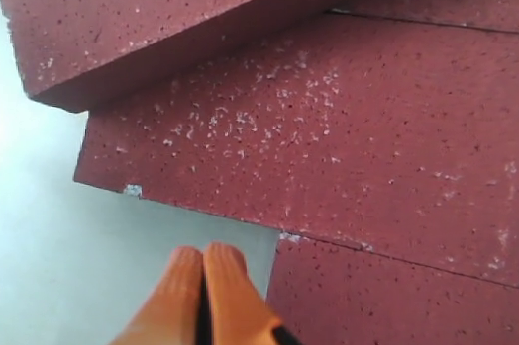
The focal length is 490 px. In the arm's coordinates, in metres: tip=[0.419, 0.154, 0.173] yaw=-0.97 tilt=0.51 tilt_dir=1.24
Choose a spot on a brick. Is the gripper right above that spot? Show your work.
Brick: at (349, 130)
Going straight down, the gripper lands at: (287, 225)
Error right in the picture: about 0.031 m
Error up in the picture: about 0.050 m
Picture right, in the arm's axes = (cos(yaw), sin(yaw)) = (cos(-0.97), sin(-0.97)) = (0.565, -0.825)
Picture up, in the arm's axes = (-sin(yaw), cos(yaw)) = (0.825, 0.565)
Move = error right * picture right + error up * picture up = 0.031 * (0.565, -0.825) + 0.050 * (0.825, 0.565) = (0.059, 0.003) m
Goal = tip + move = (0.419, 0.154) + (0.059, 0.003) = (0.478, 0.157) m
Distance to move = sqrt(0.059^2 + 0.003^2) = 0.059 m
Lined up (within 0.02 m)? 0.059 >= 0.02, so no
